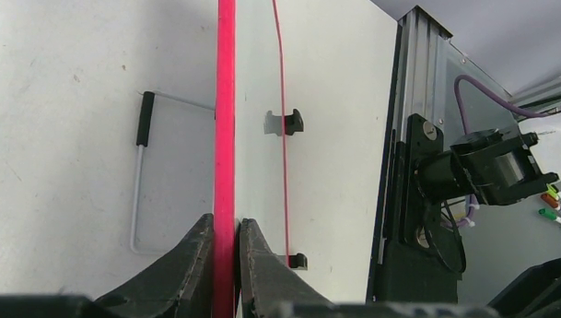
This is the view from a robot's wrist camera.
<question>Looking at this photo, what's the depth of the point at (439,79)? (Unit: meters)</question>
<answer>0.682</answer>
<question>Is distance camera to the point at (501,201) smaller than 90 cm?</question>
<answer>yes</answer>
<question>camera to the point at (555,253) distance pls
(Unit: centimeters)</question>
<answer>74.7</answer>
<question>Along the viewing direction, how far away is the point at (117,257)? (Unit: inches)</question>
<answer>12.4</answer>
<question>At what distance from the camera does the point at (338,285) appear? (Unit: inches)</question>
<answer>17.4</answer>
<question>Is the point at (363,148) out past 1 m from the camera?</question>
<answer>no</answer>
